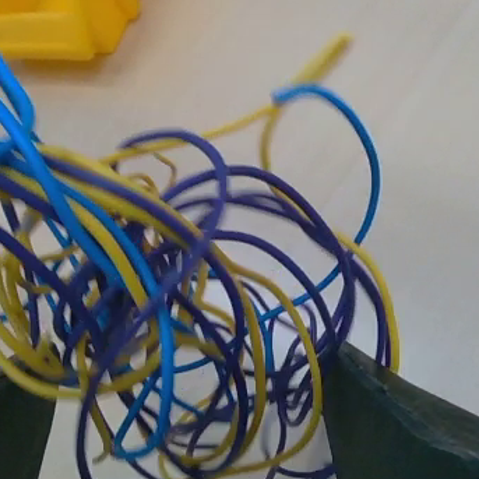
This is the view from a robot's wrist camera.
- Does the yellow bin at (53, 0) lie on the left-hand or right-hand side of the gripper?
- Left
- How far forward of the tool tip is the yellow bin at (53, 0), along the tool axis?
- 14.1 in
